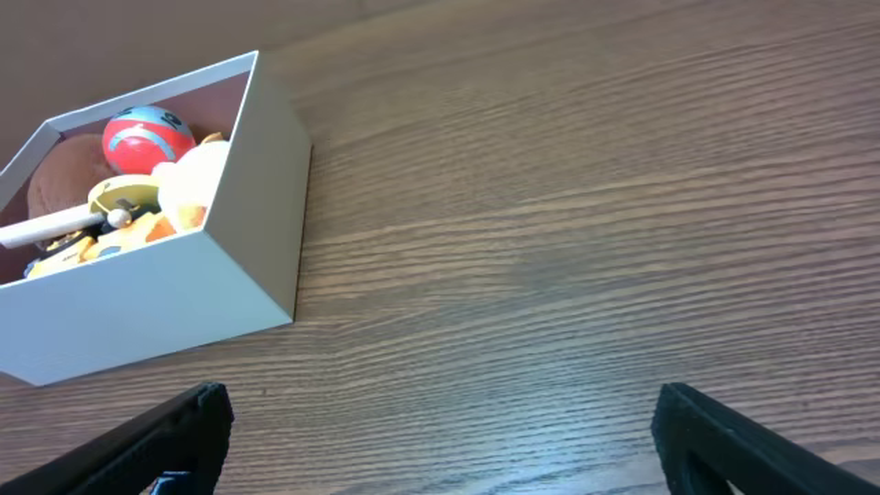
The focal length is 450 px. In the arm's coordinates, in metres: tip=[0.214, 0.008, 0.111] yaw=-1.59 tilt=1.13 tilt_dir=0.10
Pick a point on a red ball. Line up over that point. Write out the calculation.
Red ball: pixel (147, 139)
Where the gripper would land: below the picture
Offset right in the picture ~ -0.223 m
Offset up in the picture ~ 0.221 m
Picture right, in the arm's axes = (cos(yaw), sin(yaw)) = (cos(-1.59), sin(-1.59)) = (-0.019, -1.000)
Picture up, in the arm's axes = (-sin(yaw), cos(yaw)) = (1.000, -0.019)
Move = offset right * picture right + offset up * picture up = -0.223 * (-0.019, -1.000) + 0.221 * (1.000, -0.019) = (0.225, 0.219) m
Goal = tip + move = (0.214, 0.008) + (0.225, 0.219) = (0.439, 0.227) m
Length of the move = sqrt(0.225**2 + 0.219**2) = 0.314 m
Lined up before the move (within 0.02 m)? 0.314 >= 0.02, so no
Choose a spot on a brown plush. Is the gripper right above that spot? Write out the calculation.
Brown plush: pixel (74, 167)
Where the gripper would land: below the picture
Offset right in the picture ~ -0.280 m
Offset up in the picture ~ 0.209 m
Picture right, in the arm's axes = (cos(yaw), sin(yaw)) = (cos(-1.59), sin(-1.59)) = (-0.019, -1.000)
Picture up, in the arm's axes = (-sin(yaw), cos(yaw)) = (1.000, -0.019)
Move = offset right * picture right + offset up * picture up = -0.280 * (-0.019, -1.000) + 0.209 * (1.000, -0.019) = (0.214, 0.276) m
Goal = tip + move = (0.214, 0.008) + (0.214, 0.276) = (0.428, 0.284) m
Length of the move = sqrt(0.214**2 + 0.276**2) = 0.349 m
Lined up (within 0.02 m)? 0.349 >= 0.02, so no
